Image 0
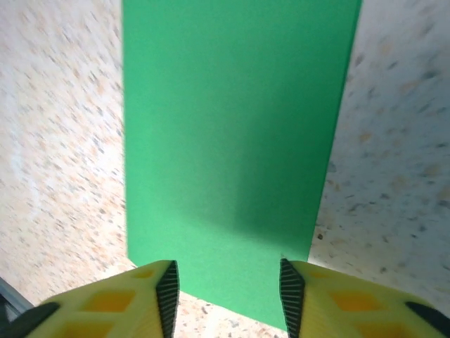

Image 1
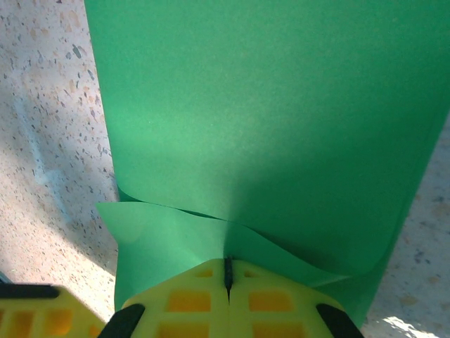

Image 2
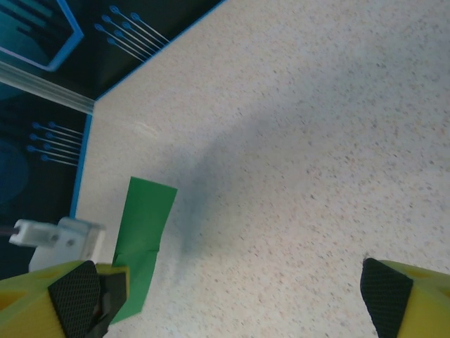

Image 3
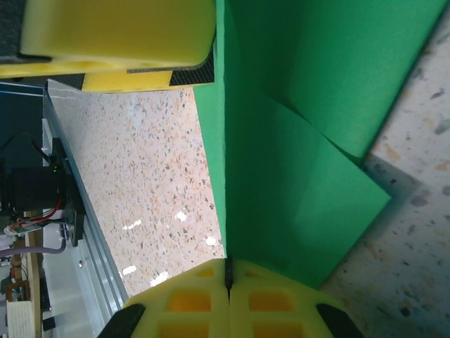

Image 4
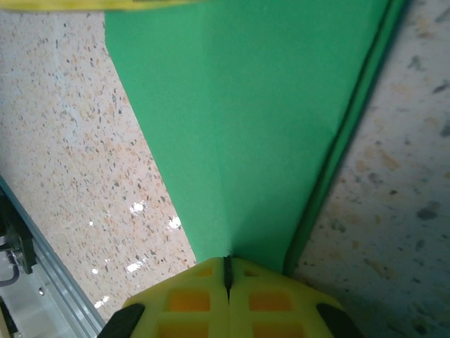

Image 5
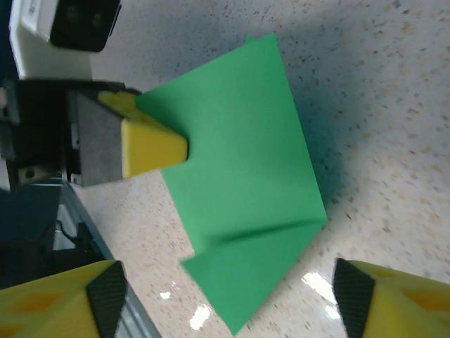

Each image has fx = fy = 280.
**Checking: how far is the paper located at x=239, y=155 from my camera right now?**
15.5 cm.

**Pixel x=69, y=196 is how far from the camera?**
65.8 cm.

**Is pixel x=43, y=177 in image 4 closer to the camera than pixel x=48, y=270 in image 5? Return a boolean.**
True

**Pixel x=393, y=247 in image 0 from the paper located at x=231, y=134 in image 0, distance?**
6.7 cm.

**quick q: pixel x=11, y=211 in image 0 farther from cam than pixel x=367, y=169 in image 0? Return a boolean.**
True

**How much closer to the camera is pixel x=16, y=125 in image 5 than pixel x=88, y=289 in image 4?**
6.8 cm.

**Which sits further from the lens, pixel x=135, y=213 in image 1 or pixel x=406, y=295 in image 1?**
Pixel x=135, y=213 in image 1.

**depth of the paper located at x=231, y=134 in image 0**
10.7 cm.

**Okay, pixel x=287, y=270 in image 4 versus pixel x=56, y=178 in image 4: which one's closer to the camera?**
Pixel x=287, y=270 in image 4.

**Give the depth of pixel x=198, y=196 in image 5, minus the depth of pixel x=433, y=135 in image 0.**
9.9 cm.

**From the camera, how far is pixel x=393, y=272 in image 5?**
7.7 cm.

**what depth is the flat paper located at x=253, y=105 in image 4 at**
6.9 cm.

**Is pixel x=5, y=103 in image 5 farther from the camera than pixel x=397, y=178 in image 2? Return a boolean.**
False

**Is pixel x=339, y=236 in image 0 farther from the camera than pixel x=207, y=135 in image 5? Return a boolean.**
False

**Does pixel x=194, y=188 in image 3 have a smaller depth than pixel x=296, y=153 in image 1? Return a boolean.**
False

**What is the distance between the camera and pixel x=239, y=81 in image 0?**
10.0 cm.

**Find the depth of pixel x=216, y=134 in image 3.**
11.4 cm.

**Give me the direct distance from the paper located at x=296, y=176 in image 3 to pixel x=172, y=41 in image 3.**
5.0 cm.

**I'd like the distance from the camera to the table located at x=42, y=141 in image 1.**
13.8 cm.

